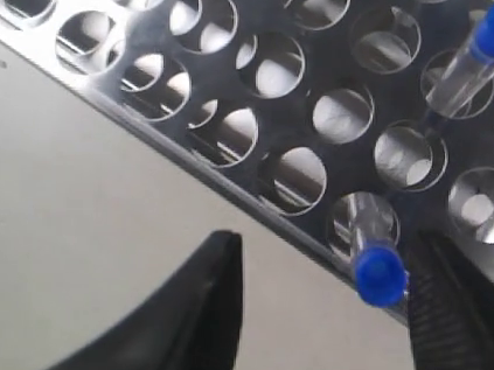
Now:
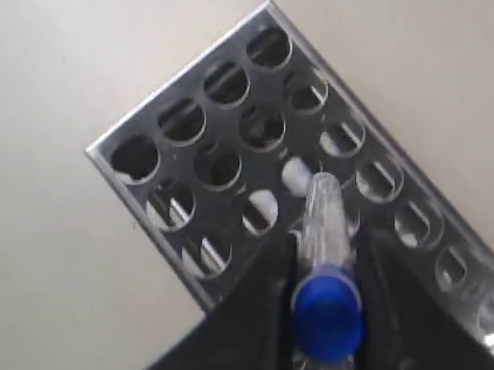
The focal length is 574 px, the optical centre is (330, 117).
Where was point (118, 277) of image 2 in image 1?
[4, 129]
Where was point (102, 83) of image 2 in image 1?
out of view
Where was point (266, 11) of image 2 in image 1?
out of view
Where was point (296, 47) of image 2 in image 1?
out of view
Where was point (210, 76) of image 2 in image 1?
out of view
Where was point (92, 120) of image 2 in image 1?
out of view
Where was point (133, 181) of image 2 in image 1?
out of view
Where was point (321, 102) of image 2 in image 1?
out of view
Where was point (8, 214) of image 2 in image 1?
out of view
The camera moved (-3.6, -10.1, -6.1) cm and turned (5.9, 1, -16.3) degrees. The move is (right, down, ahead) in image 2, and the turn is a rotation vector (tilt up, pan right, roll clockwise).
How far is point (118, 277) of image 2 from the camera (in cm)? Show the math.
In image 1: (4, 129)
Lens distortion: small
With the camera's turn undone = (4, 129) rotated by (-5.9, -1, 16.3) degrees = (-7, 93)
Parallax in y = 93 - 277 = -184 px
Pixels from centre = 93 - 117 = -24 px
Depth = (focal length × move down - pixels from centre × move ahead) / parallax = (574 × (-10.1) - (-24) × (-6.1)) / (-184) = (-5797.4 - 146.4) / (-184) = -5943.8 / (-184) = 32.3 cm
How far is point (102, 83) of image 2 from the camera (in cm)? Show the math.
In image 1: out of view, so can't triangulate
Depth ≈ 35.4 cm
